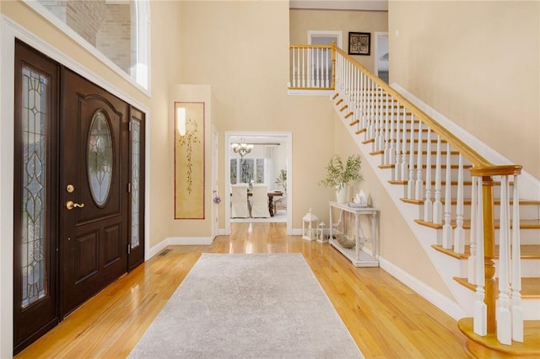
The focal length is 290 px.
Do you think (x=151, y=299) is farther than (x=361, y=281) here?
No

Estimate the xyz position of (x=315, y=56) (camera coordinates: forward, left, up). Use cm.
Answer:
(721, -113, 309)

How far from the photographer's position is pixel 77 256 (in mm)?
2508

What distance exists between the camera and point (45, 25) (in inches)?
81.9

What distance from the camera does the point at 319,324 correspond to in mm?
2219

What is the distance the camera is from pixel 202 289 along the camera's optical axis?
2.92 meters

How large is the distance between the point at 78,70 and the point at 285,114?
13.2 ft

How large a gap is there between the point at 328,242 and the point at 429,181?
2.76m

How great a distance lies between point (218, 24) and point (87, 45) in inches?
153

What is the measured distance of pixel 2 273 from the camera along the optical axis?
1.70 m

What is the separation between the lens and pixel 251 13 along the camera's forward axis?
5.93 m

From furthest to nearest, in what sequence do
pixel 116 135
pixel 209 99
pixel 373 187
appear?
pixel 209 99 → pixel 373 187 → pixel 116 135

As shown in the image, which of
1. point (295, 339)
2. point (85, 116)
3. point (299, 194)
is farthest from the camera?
point (299, 194)

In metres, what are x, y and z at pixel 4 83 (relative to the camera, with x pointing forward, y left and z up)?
(1.70, 1.56, 0.56)

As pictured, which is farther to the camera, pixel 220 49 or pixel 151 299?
pixel 220 49

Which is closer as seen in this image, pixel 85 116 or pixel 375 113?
pixel 85 116

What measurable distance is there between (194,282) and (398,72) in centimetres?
514

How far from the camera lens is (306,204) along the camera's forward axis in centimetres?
596

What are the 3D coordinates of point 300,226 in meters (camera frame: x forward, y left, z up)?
(5.93, -0.63, -0.96)

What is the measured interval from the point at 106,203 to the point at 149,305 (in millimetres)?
1155

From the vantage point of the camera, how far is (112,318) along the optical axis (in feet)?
7.60

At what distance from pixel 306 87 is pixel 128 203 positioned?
13.5 ft

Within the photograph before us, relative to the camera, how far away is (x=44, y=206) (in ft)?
6.92
